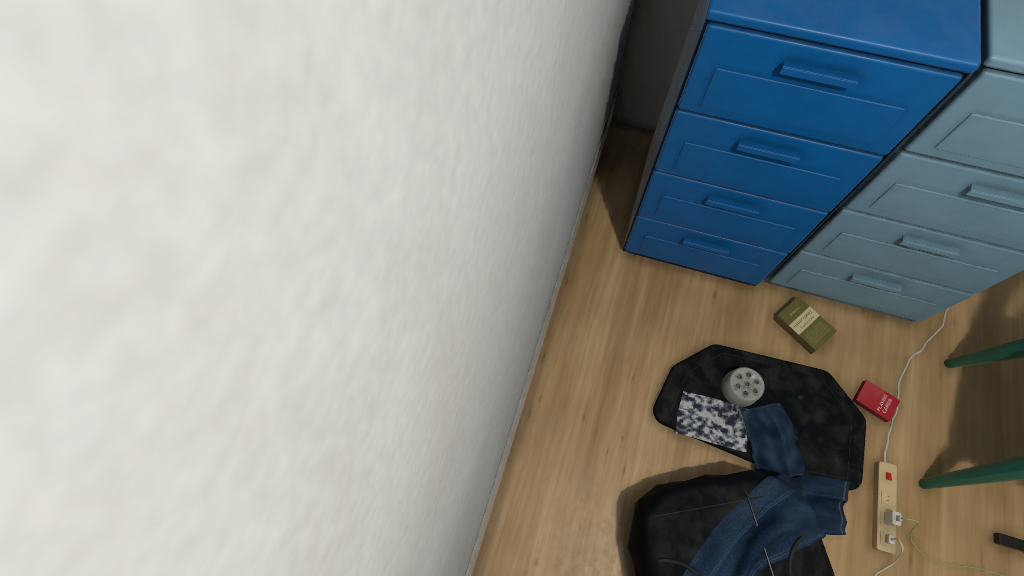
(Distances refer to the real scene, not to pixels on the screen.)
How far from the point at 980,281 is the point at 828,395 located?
508 mm

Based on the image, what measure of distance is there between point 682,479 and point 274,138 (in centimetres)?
173.3

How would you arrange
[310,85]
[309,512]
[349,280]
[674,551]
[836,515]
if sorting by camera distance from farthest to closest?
1. [836,515]
2. [674,551]
3. [309,512]
4. [349,280]
5. [310,85]

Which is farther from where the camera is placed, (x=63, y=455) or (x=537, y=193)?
(x=537, y=193)

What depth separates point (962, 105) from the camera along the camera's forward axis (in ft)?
3.522

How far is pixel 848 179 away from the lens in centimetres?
130.6

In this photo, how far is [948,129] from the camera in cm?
113.1

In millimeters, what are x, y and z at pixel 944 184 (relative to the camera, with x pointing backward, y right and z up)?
(-1263, 978, 234)

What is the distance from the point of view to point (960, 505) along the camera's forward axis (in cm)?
164.0

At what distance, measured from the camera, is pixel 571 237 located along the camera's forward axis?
1.817 m

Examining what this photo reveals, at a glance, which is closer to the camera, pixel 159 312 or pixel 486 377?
pixel 159 312

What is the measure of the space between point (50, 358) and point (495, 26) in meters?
0.331

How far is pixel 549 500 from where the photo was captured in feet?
5.471

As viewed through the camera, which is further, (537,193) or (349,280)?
(537,193)

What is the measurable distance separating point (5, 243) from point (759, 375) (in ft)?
6.031

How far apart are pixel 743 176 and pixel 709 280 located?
0.599m

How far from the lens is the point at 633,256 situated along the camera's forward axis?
1.974 meters

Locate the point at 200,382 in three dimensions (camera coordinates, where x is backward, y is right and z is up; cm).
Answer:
(-17.6, -9.8, -3.0)

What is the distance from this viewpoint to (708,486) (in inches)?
57.35

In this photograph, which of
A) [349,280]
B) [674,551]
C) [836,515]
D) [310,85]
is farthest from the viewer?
[836,515]

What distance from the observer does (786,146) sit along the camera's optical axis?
127.3 centimetres

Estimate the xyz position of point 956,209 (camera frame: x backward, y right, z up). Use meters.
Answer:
(-1.314, 1.045, 0.185)

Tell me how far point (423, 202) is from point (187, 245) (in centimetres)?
18.8
